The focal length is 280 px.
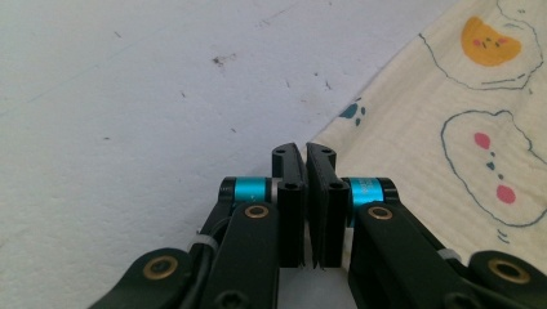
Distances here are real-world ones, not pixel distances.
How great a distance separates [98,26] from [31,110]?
0.194ft

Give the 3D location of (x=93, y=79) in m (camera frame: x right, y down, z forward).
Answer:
(-0.088, -0.037, 0.136)

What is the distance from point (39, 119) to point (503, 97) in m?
0.225

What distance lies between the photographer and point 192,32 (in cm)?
15.5

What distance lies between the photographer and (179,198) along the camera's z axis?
112mm

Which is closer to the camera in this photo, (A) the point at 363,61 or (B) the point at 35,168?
(B) the point at 35,168

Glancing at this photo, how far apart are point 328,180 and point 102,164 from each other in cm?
9.4

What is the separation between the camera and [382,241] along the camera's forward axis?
0.061m

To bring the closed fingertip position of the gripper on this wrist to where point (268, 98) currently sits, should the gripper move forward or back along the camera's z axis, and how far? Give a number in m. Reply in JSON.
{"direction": "forward", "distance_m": 0.025}

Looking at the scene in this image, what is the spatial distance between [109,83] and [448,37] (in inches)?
7.60

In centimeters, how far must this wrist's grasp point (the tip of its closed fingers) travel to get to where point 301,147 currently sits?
1.3

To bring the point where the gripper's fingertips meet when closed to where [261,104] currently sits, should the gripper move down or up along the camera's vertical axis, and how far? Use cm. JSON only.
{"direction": "up", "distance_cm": 3.2}

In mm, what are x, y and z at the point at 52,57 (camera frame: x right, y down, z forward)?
(-112, -49, 140)

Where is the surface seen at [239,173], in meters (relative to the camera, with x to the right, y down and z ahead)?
(-0.015, 0.008, 0.119)

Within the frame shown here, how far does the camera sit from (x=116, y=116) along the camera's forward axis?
0.127 meters

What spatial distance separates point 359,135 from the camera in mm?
119

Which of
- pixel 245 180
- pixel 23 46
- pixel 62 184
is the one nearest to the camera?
pixel 245 180

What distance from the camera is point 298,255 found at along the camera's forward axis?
0.268 feet

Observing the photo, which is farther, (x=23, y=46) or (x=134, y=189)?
(x=23, y=46)

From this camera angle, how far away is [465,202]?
10.0 centimetres

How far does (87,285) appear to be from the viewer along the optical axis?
0.096 metres

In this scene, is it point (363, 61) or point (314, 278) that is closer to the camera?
point (314, 278)

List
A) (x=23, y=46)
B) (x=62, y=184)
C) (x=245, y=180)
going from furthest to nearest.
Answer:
(x=23, y=46) → (x=62, y=184) → (x=245, y=180)

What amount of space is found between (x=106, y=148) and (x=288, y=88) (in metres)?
0.088

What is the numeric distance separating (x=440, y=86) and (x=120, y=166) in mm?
158

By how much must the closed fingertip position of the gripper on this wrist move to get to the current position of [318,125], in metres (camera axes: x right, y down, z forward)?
(0.011, -0.021, 0.020)

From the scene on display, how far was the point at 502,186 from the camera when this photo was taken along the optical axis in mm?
108
